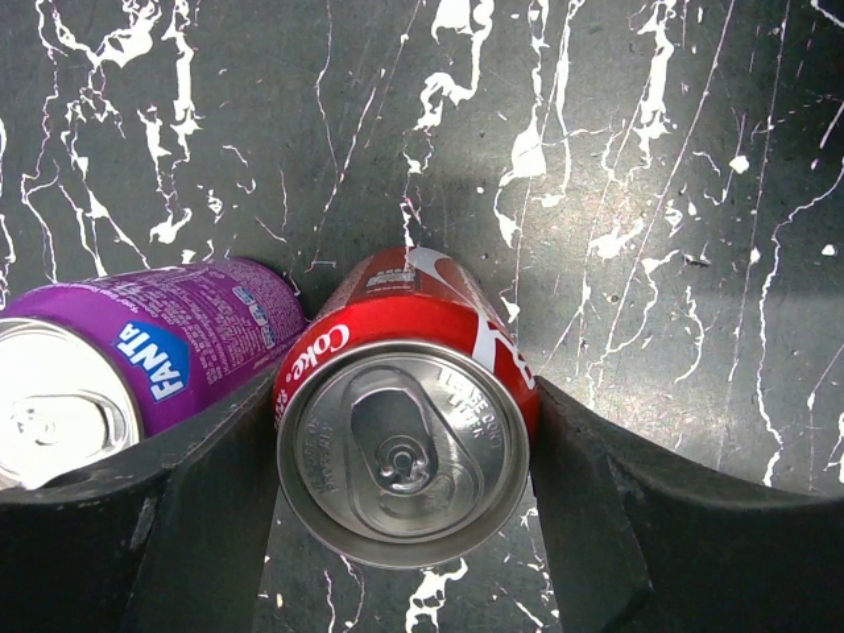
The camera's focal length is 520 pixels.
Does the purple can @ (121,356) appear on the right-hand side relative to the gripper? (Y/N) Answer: N
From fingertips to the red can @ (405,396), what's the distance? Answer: Estimated at 4.0 centimeters.
